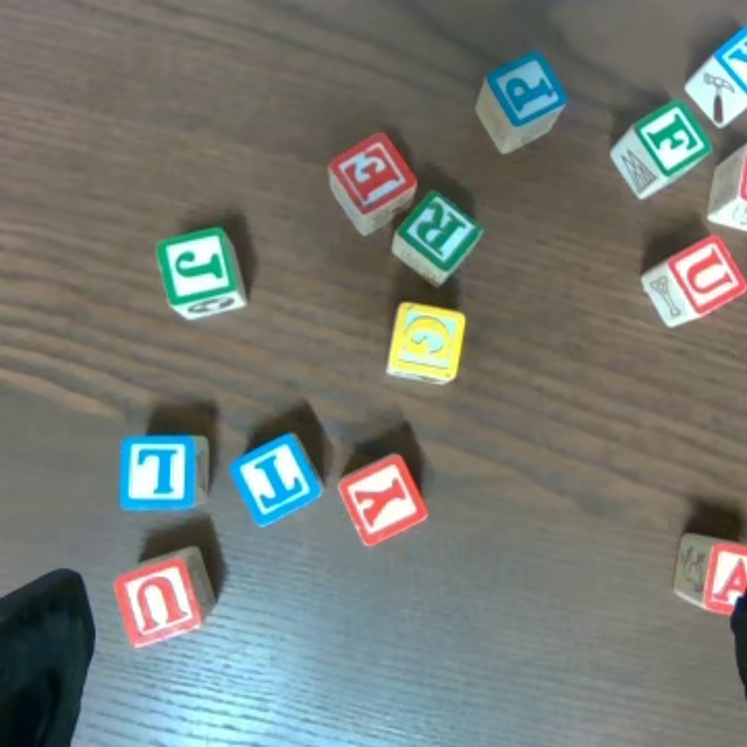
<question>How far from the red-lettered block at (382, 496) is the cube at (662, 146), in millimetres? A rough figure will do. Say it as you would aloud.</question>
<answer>Two hundred five millimetres</answer>
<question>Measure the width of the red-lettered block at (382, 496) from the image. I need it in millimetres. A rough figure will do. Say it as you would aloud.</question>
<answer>Thirty-one millimetres</answer>
